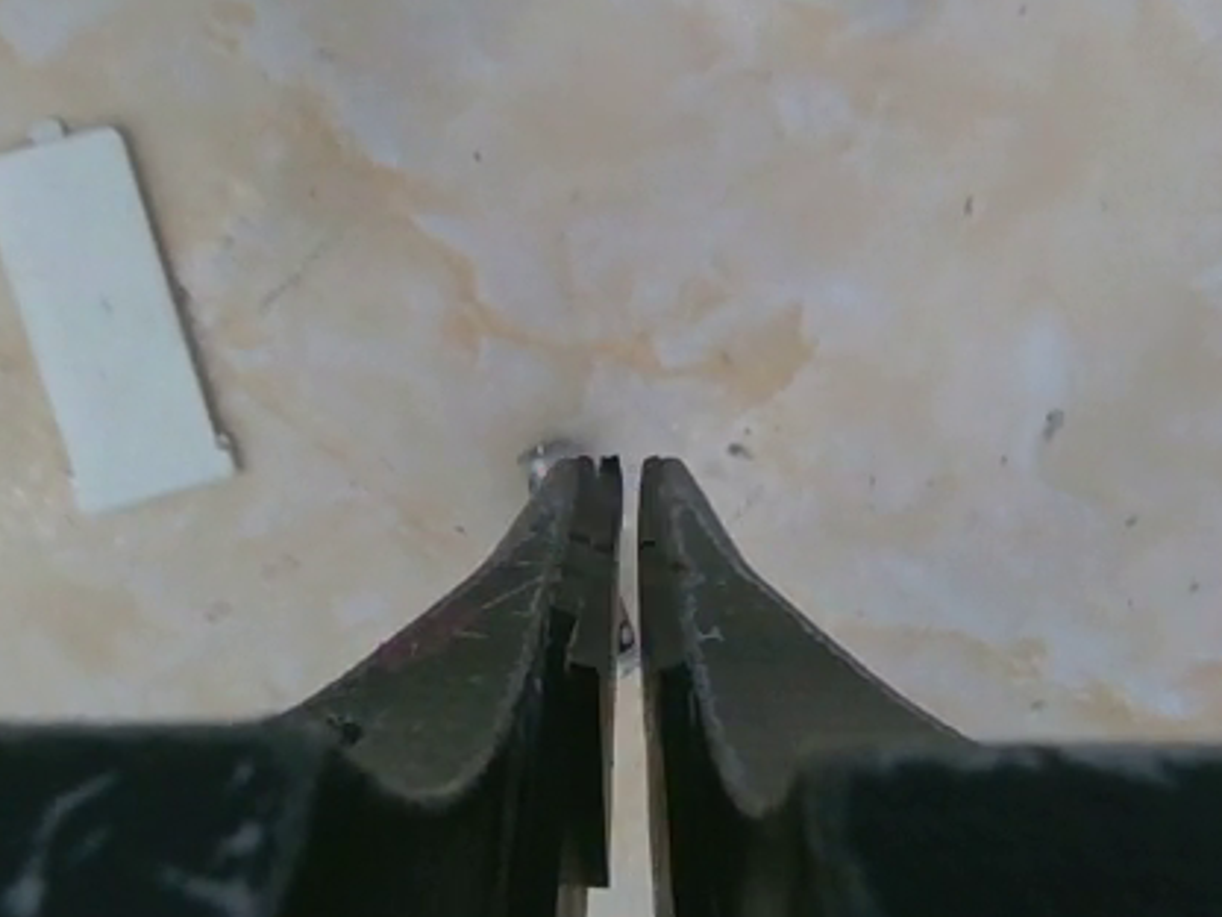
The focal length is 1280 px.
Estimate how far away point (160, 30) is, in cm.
20.9
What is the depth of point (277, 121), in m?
0.213
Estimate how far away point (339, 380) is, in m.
0.219
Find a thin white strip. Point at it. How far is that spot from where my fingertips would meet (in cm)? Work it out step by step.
Where the fingertips would meet: at (621, 487), depth ≈ 14.9 cm
Thin white strip: at (63, 198), depth ≈ 20.8 cm
Ahead = object depth - fingertip depth = 20.8 - 14.9 = 5.9 cm
Right of the fingertips ≈ -9.3 cm
Down from the fingertips ≈ -3.9 cm
Total distance = √(ahead² + right² + down²) = √(5.9² + (-9.3)² + (-3.9)²) = 11.7 cm
